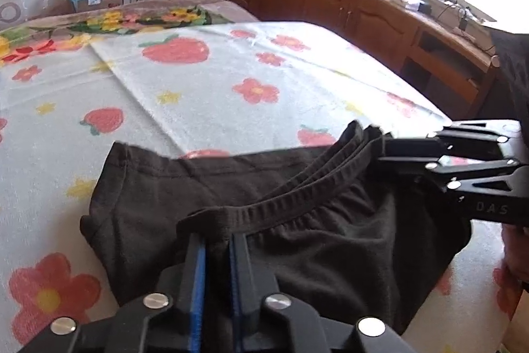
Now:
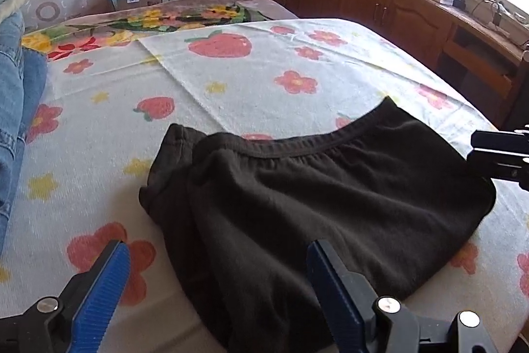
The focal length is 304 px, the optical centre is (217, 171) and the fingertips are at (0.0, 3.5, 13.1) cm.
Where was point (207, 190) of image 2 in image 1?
[154, 218]
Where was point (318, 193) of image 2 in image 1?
[278, 220]
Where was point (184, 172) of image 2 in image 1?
[129, 197]
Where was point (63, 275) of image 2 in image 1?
[6, 312]
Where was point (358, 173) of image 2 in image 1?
[323, 194]
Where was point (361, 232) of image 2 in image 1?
[324, 258]
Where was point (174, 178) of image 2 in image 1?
[119, 205]
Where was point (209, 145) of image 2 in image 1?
[156, 166]
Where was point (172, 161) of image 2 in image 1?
[115, 185]
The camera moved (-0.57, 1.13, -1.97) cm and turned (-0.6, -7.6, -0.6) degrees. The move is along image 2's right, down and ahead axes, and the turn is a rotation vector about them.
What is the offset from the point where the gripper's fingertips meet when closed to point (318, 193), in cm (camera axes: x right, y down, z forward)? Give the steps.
Match in image 1: (278, 220)
Lens distortion: small
Corrected for the turn = (278, 220) rotated by (0.6, 7.6, 0.6) degrees = (321, 219)
Parallax in y = 219 - 193 = 26 px
Pixels from centre = 219 - 171 = 48 px
Depth = (focal length * move down - pixels from centre * move ahead) / parallax = (304 * 1.13 - 48 * (-1.97)) / 26 = (343.52 - (-94.56)) / 26 = 438.08 / 26 = 16.8 cm
Right of the camera ~ 5.9 cm
Down from the camera ~ 1.3 cm
Offset = (right, down, depth) - fingertips = (5.9, 1.3, 16.8) - (0.0, 3.5, 13.1) = (5.9, -2.2, 3.7) cm
Between the fingers? no
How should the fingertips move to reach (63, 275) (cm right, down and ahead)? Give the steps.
Match in image 1: (6, 312)
Lens distortion: too large to triangulate
Depth by eye ~ 15.1 cm
Right of the camera ~ -8.8 cm
Down from the camera ~ 6.0 cm
Offset = (right, down, depth) - fingertips = (-8.8, 6.0, 15.1) - (0.0, 3.5, 13.1) = (-8.8, 2.5, 2.0) cm
Between the fingers? no
